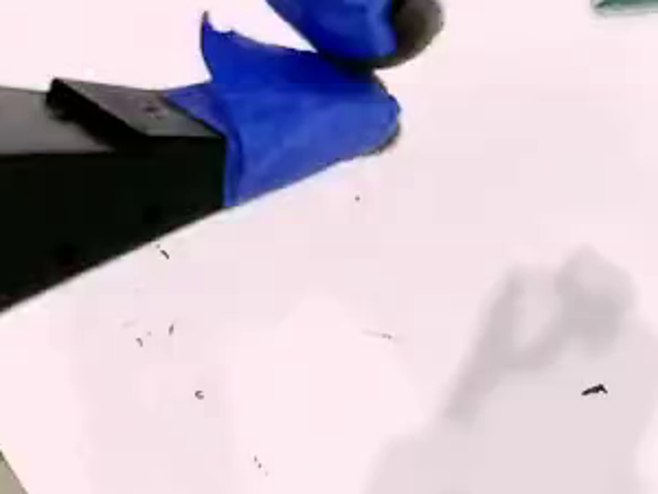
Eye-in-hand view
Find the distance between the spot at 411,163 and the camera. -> Approximately 20.5 centimeters
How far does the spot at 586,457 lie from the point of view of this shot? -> Approximately 17.6 centimeters
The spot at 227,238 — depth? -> Approximately 23.4 centimeters
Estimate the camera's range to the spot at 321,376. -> Approximately 21.4 centimeters
